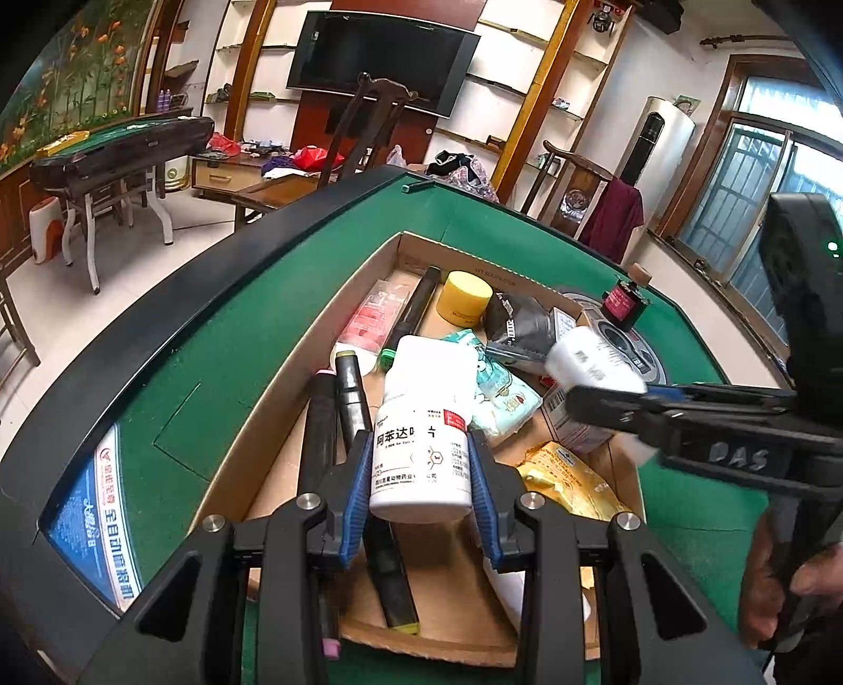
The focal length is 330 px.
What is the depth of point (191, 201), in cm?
177.4
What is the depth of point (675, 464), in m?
0.071
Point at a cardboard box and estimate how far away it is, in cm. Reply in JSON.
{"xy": [467, 626], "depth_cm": 10.4}
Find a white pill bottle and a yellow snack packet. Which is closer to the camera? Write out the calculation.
White pill bottle: at (420, 460), depth ≈ 9.4 cm
Yellow snack packet: at (551, 469), depth ≈ 13.9 cm
Depths: 9.4 < 13.9
Closer to the camera: white pill bottle
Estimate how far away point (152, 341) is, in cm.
15.2
